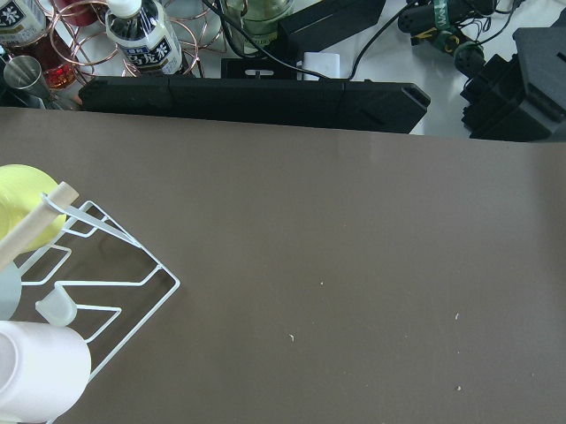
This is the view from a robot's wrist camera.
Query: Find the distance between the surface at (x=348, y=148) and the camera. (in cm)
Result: Somewhere near 47.1 centimetres.
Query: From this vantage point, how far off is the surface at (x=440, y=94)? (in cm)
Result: Approximately 60.7 centimetres.
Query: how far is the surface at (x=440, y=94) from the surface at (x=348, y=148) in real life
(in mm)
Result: Roughly 233 millimetres in a straight line.
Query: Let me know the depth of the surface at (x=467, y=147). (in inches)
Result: I'd estimate 18.8 inches.
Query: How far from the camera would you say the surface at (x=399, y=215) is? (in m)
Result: It's roughly 0.455 metres from the lens.
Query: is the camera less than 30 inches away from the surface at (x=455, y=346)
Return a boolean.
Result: True
